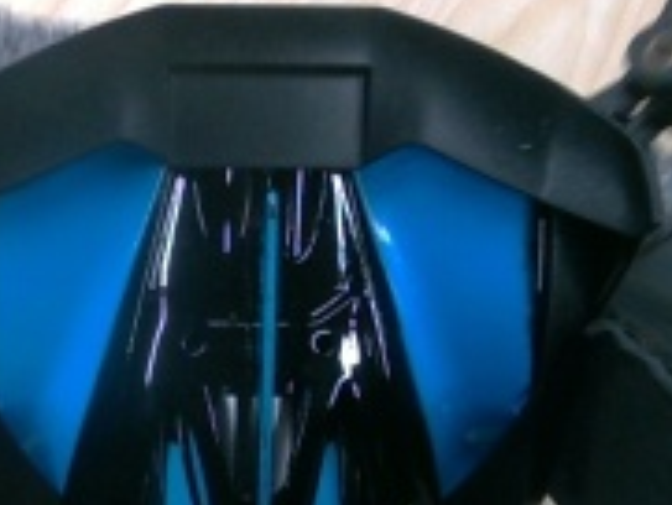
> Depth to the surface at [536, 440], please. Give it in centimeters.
7.8
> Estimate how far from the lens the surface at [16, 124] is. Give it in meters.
0.064
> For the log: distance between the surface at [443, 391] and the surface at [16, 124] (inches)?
1.7
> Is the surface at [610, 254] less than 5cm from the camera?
No
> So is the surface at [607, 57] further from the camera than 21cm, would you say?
Yes
